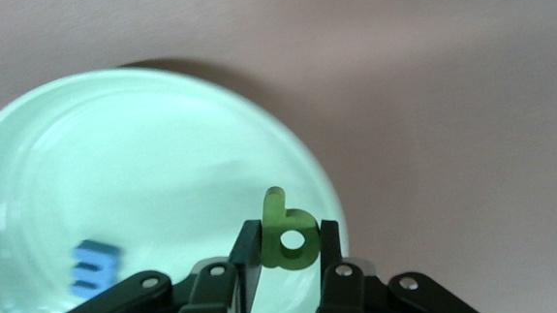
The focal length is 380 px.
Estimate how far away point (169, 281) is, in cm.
11.2
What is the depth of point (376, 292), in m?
0.114
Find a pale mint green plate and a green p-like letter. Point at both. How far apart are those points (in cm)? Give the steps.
Pale mint green plate: pixel (151, 163), depth ~ 20.5 cm
Green p-like letter: pixel (281, 220), depth ~ 14.6 cm
Offset in the image plane ~ 7.8 cm
Depth offset = 20.5 - 14.6 = 5.9 cm
Total distance = sqrt(offset in the image plane**2 + depth offset**2) = sqrt(7.8**2 + 5.9**2) = 9.8 cm
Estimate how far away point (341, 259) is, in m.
0.129
